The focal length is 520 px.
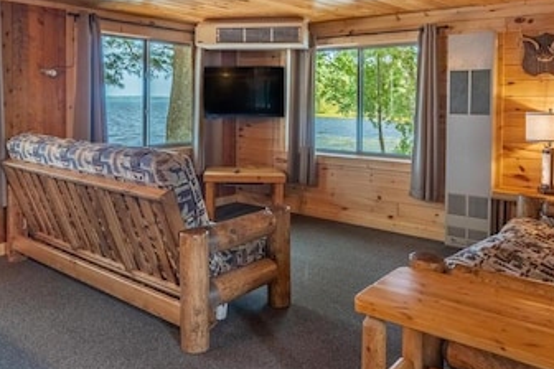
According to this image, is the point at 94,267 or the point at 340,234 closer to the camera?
the point at 94,267

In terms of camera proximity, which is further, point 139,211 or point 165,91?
point 165,91

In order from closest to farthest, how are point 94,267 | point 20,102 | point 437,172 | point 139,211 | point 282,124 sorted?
point 139,211, point 94,267, point 20,102, point 437,172, point 282,124

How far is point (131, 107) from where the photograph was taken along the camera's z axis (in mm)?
5383

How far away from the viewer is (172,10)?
16.3ft

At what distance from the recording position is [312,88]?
5.75 meters

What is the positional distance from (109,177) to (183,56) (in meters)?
3.21

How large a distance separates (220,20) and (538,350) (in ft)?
15.3

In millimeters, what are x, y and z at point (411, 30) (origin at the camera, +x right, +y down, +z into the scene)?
(1326, -1545, 5173)

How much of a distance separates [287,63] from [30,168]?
316 centimetres

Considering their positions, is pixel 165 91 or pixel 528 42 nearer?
pixel 528 42

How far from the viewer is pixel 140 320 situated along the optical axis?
3213 millimetres

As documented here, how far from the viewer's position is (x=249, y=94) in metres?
5.86

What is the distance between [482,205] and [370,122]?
1.46 meters

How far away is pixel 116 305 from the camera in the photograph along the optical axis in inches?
134

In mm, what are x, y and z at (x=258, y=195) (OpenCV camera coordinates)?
(-241, 108, 6231)

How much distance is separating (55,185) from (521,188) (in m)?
3.76

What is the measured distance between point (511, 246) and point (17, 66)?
12.7 feet

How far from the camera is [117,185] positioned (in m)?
2.88

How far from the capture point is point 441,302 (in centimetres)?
198

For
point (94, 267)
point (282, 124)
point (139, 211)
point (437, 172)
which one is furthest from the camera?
point (282, 124)

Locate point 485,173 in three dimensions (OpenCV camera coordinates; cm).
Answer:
(181, -12, 478)

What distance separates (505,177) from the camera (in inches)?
193
